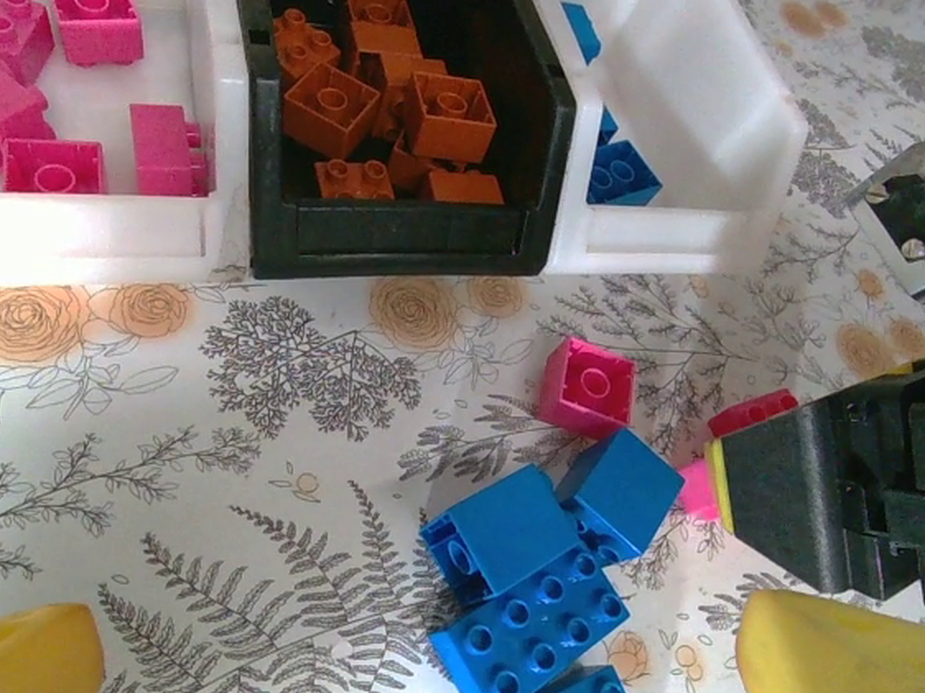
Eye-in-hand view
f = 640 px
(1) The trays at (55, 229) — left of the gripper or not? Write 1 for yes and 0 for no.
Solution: 1
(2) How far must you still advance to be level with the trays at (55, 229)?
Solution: 5.1 inches or so.
